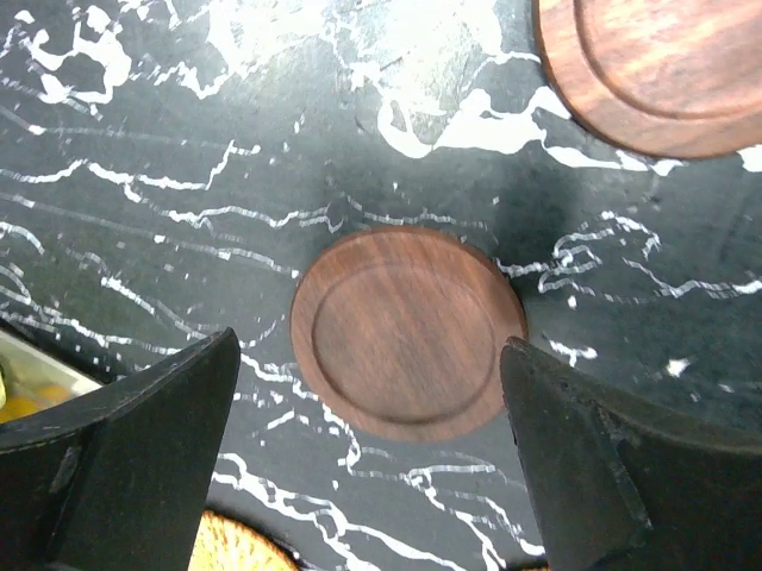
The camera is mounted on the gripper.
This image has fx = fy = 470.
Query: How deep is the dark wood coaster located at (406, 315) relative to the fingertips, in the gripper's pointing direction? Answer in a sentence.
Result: Counting only the direction the gripper points, the dark wood coaster located at (406, 315) is ahead of the jaw tips by 1.9 centimeters.
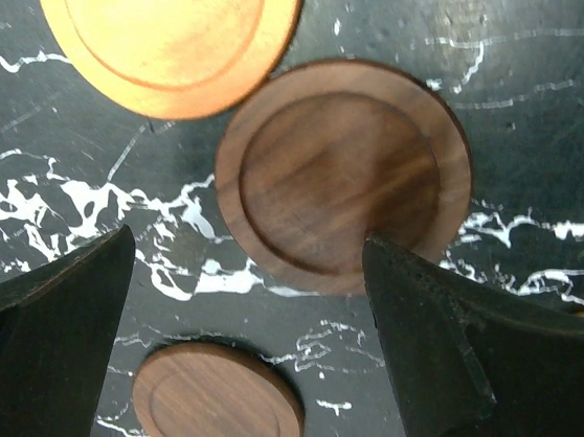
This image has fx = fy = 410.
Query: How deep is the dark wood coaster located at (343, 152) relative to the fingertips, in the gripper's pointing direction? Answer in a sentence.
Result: Counting only the direction the gripper points, the dark wood coaster located at (343, 152) is ahead of the jaw tips by 1.9 centimeters.
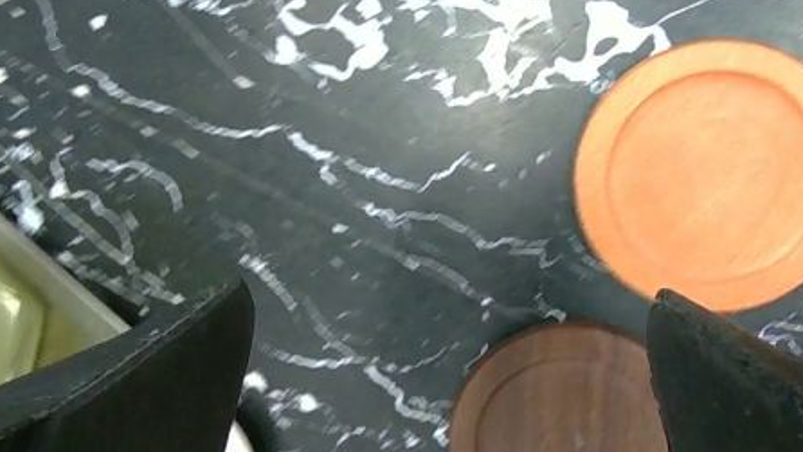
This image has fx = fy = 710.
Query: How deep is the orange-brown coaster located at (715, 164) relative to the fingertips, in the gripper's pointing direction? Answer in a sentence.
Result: Counting only the direction the gripper points, the orange-brown coaster located at (715, 164) is ahead of the jaw tips by 7.9 centimeters.
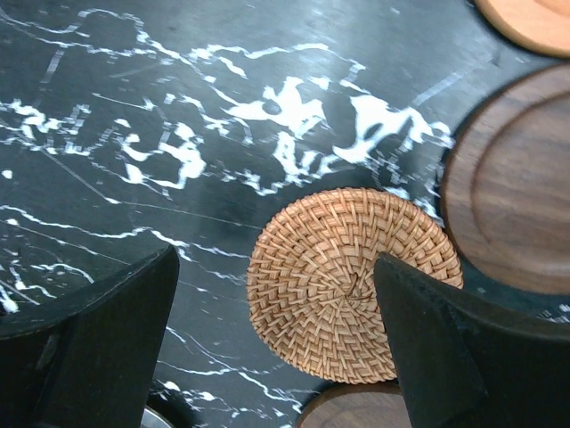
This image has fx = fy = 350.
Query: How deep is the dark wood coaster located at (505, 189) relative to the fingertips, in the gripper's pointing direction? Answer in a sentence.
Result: Counting only the direction the gripper points, the dark wood coaster located at (505, 189) is ahead of the jaw tips by 1.5 centimeters.
